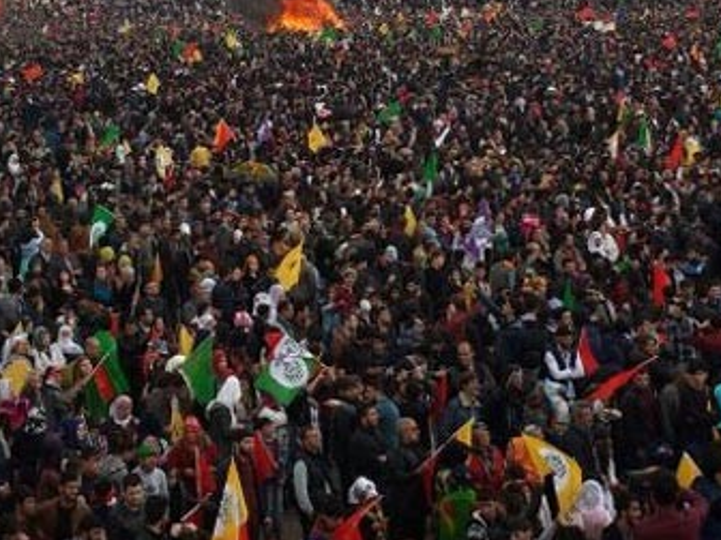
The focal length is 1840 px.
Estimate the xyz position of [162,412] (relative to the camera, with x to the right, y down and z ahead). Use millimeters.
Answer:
(-1239, 886, 11551)

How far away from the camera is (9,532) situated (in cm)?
889

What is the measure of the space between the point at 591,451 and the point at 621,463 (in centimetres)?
76

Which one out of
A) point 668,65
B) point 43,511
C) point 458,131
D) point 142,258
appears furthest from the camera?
point 668,65

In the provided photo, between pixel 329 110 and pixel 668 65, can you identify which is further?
pixel 668 65

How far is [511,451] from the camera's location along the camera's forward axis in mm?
9869

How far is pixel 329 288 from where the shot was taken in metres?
16.1

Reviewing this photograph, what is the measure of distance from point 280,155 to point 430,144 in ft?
6.85

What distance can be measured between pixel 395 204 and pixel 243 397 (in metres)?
6.62

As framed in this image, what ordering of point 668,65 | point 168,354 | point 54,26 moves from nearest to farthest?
point 168,354, point 668,65, point 54,26

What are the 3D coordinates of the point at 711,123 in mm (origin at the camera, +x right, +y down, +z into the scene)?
(4771, -2004, 25123)

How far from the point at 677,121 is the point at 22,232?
424 inches

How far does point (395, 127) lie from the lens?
85.9ft

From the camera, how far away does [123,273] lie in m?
16.2

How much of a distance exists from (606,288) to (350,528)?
6996 millimetres

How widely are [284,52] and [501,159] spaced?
62.6 ft

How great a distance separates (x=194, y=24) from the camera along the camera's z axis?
2255 inches

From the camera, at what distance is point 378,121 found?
27.2m

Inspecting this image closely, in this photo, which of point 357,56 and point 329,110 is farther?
point 357,56

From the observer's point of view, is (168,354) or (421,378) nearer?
(421,378)

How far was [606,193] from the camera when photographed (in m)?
19.5

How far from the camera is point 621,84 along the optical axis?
3053 centimetres

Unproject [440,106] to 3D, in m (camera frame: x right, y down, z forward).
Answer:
(1.24, -2.53, 28.30)
